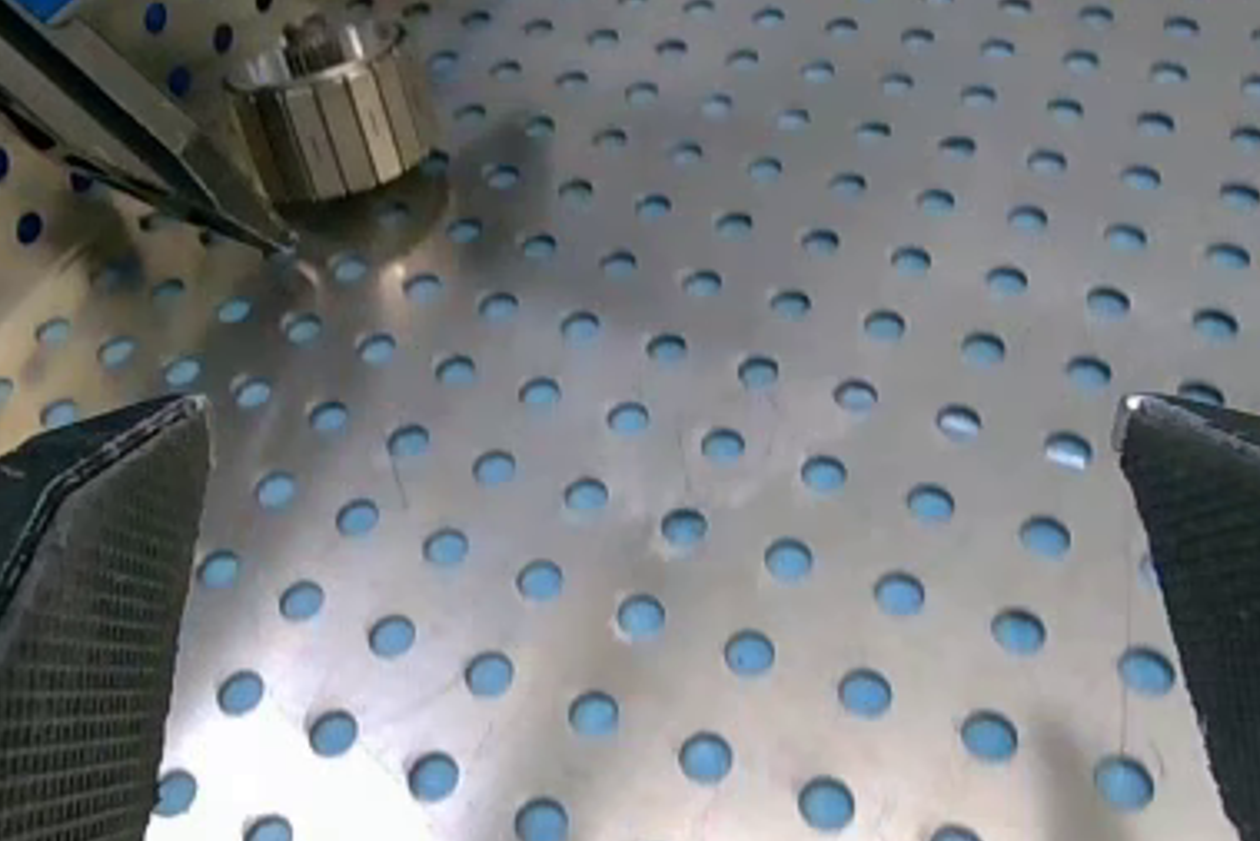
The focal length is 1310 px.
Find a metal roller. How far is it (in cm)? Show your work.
Pixel: (337, 121)
Opposite edges: (244, 136), (420, 78)
Size in pixels = √((420 - 244)² + (136 - 78)²) = 185 px
Physical size ≈ 3.3 cm
Depth = focal length × physical size / size in pixels = 1310 × 3.3 / 185 = 23.4 cm
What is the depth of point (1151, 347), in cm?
19.0
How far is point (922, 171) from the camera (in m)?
0.22
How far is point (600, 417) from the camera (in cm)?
19.7
